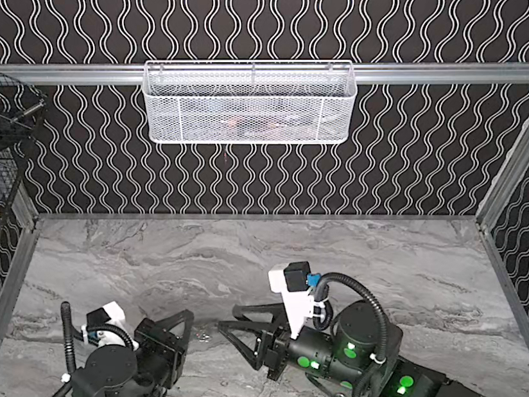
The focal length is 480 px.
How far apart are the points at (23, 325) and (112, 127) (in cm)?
47.3
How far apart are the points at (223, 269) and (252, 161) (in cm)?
26.6
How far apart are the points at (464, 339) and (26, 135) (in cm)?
96.5
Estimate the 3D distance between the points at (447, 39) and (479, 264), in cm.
51.5
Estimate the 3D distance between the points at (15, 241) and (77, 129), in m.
0.347
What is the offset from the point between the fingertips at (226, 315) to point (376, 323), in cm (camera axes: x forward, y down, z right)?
-18.3, -1.0, 15.4
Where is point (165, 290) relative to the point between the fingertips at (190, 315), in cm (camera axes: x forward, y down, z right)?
35.6, -2.1, -8.6
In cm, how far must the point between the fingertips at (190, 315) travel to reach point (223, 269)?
40.7
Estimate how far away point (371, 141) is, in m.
1.096
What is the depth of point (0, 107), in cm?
101.3
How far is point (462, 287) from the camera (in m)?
1.092
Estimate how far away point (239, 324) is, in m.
0.624
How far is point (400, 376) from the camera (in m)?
0.578
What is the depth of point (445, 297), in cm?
107.4
